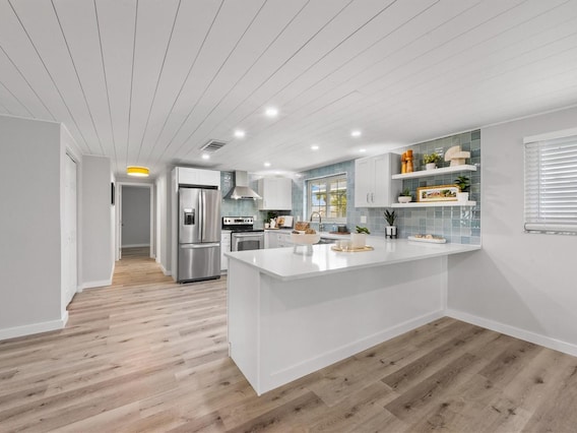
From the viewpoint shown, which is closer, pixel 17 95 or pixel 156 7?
pixel 156 7

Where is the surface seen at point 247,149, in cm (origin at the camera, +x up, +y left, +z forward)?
(102, 64, 404)

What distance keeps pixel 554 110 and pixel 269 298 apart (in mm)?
3173

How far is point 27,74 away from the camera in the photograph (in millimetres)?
1883

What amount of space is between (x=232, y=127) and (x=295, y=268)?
77.8 inches

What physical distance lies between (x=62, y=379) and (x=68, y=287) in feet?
6.52

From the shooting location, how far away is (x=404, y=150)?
3864mm

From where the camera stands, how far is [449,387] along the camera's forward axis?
1.98 meters

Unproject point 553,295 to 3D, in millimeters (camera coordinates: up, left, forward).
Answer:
(-767, -2570, 2599)

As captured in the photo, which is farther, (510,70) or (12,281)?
(12,281)

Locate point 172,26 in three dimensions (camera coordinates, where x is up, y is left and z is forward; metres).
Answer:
(1.01, 0.62, 1.40)

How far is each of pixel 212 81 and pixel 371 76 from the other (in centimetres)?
118

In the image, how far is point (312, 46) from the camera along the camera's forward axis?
1.58 m

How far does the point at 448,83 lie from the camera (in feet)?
6.70

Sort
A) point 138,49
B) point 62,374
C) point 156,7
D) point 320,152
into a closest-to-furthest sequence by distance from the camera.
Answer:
1. point 156,7
2. point 138,49
3. point 62,374
4. point 320,152

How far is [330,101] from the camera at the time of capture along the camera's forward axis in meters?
2.34

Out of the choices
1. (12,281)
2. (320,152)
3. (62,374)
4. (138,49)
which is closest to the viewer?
(138,49)

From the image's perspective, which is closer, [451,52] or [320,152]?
[451,52]

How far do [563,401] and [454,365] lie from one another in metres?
0.65

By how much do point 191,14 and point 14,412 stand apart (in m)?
2.62

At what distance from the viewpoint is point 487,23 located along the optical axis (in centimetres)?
139

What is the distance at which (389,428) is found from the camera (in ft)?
5.21

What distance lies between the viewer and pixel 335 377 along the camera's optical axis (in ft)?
6.82
